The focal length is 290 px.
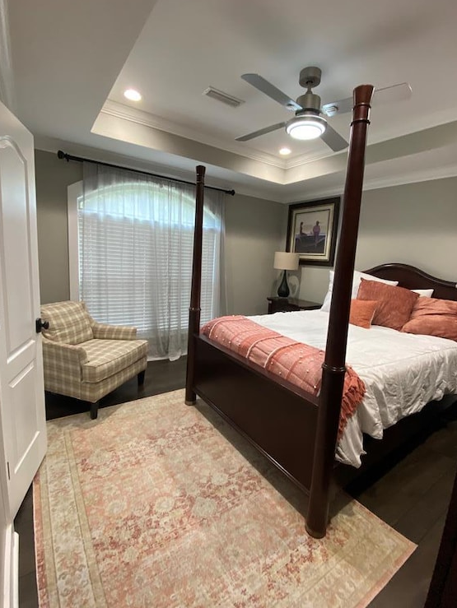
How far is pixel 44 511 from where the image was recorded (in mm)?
1643

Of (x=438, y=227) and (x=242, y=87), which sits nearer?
(x=242, y=87)

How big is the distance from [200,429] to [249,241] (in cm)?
305

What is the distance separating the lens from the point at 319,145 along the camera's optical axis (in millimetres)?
3262

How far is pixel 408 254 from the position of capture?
3.35 metres

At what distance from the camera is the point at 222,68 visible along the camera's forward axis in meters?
2.07

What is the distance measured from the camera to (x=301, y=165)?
3.76m

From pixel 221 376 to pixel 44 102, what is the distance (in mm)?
2489

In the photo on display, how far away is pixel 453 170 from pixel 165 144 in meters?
2.95

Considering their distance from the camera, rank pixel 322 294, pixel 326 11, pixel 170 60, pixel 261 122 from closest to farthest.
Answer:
pixel 326 11
pixel 170 60
pixel 261 122
pixel 322 294

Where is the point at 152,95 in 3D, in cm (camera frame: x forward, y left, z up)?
(250, 64, 178)

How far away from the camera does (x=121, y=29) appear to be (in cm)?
148

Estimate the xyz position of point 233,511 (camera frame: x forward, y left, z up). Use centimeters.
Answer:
(170, -3, -119)

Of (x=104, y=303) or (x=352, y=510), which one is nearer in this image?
(x=352, y=510)

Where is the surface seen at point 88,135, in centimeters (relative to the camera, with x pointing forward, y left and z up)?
(278, 131, 159)

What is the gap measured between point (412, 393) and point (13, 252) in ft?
8.34

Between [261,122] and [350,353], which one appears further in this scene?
[261,122]

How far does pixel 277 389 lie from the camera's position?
70.6 inches

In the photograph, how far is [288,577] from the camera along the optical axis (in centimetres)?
136

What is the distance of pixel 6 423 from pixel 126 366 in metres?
1.32

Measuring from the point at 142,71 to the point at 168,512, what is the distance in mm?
2941

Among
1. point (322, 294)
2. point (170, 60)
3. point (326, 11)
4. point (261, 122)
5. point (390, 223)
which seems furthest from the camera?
point (322, 294)

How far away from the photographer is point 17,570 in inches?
52.0
